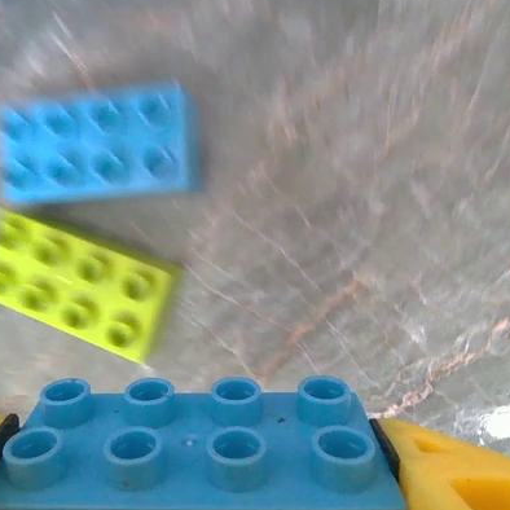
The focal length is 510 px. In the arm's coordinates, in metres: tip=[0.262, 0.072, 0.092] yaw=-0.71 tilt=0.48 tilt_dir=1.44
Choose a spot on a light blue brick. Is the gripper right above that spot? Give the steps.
Light blue brick: pixel (192, 493)
Spot straight below the gripper: (198, 446)
Offset right in the picture: about 0.007 m
Offset up in the picture: about 0.006 m, after correcting for the viewing angle (in raw pixels, the point is below the landing spot)
Picture right, in the arm's axes = (cos(yaw), sin(yaw)) = (cos(-0.71), sin(-0.71)) = (0.758, -0.652)
Picture up, in the arm's axes = (-sin(yaw), cos(yaw)) = (0.652, 0.758)
Move = offset right * picture right + offset up * picture up = 0.007 * (0.758, -0.652) + 0.006 * (0.652, 0.758) = (0.009, 0.000) m
New position = tip + move = (0.262, 0.072) + (0.009, 0.000) = (0.271, 0.072) m
Distance to move = sqrt(0.009^2 + 0.000^2) = 0.009 m
Lined up (within 0.02 m)? 0.009 < 0.02, so yes
